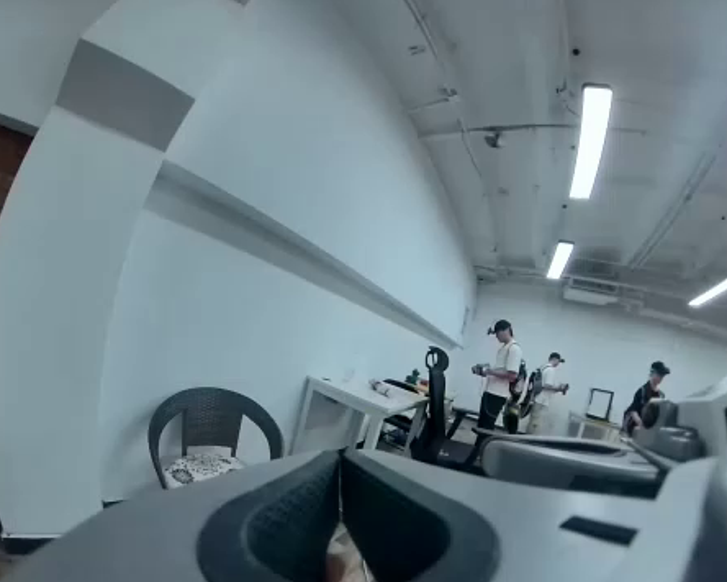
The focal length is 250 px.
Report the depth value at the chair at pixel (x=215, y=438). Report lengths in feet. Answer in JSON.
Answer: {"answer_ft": 2.9}
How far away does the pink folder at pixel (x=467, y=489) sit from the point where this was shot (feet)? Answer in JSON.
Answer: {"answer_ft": null}
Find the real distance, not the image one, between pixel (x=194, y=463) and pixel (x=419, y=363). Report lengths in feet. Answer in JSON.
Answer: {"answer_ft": 9.8}
